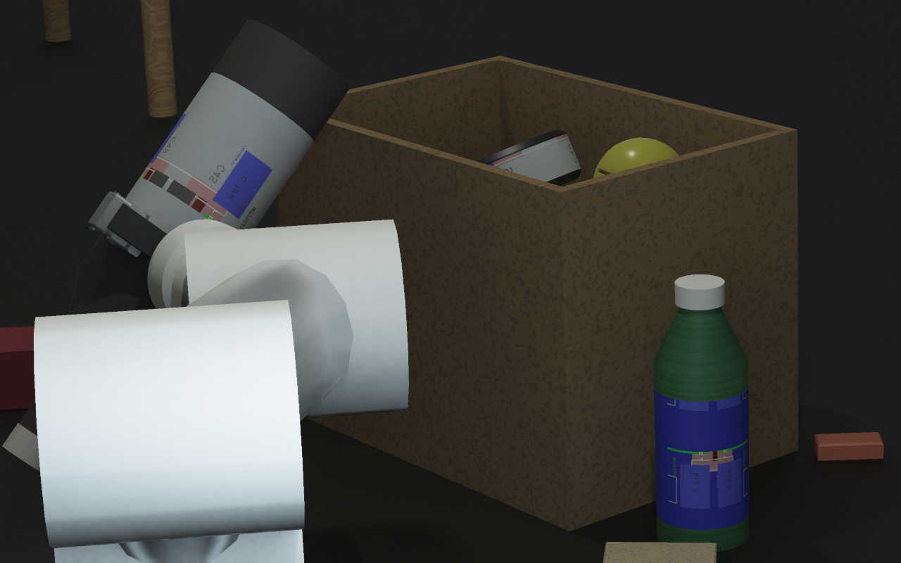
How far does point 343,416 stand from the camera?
6.513 feet

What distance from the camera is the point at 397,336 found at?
155.5 centimetres

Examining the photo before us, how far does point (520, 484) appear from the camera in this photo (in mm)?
1842

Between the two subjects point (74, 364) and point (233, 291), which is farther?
point (233, 291)

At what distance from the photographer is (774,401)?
1904mm

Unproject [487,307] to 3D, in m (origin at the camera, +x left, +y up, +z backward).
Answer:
(-0.023, -0.017, -1.828)

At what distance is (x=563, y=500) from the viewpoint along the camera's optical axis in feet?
5.938

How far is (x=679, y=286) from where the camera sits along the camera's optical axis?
174.2 centimetres

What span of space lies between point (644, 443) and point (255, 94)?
33.2 cm

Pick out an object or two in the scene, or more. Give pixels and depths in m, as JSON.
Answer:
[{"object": "block", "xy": [848, 447], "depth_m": 1.903}]

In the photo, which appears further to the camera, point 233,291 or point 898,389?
point 898,389

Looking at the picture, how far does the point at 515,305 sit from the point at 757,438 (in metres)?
0.207

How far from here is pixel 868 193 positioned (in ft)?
8.197

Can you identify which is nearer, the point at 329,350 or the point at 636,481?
the point at 329,350

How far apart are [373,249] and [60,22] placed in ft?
5.477

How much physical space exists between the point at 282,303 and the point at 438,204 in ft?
1.732

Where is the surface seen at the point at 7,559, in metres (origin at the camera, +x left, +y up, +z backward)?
(0.275, -0.172, -1.804)

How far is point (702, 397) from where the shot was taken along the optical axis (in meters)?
1.741
